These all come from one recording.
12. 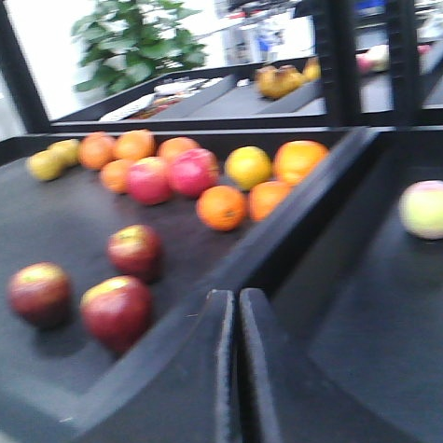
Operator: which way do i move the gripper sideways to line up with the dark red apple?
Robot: Left
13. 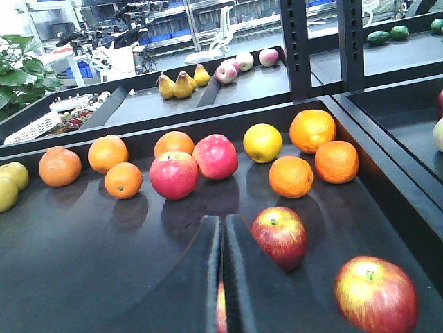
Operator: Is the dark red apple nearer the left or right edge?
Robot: Right
